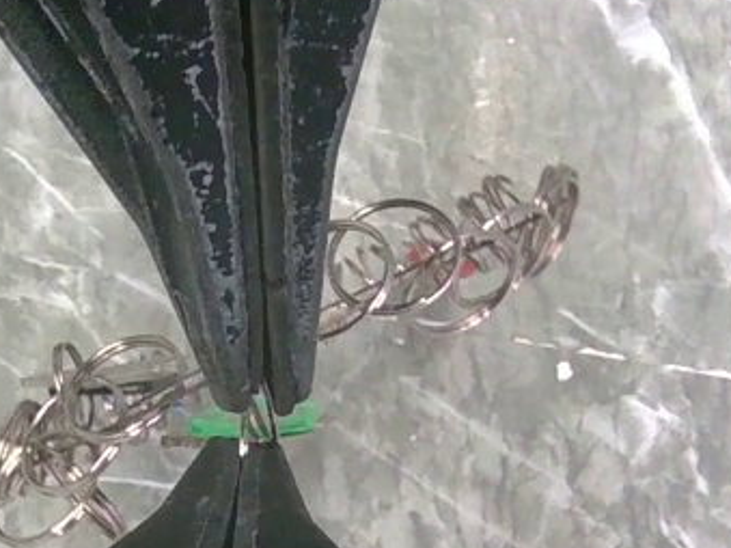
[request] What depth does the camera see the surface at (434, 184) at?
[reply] approximately 36 cm
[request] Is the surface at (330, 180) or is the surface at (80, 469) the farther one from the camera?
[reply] the surface at (80, 469)
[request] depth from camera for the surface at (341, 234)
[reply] approximately 35 cm
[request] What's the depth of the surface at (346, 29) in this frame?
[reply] approximately 10 cm
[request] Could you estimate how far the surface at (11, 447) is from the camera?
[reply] approximately 35 cm
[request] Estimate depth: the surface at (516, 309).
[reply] approximately 35 cm
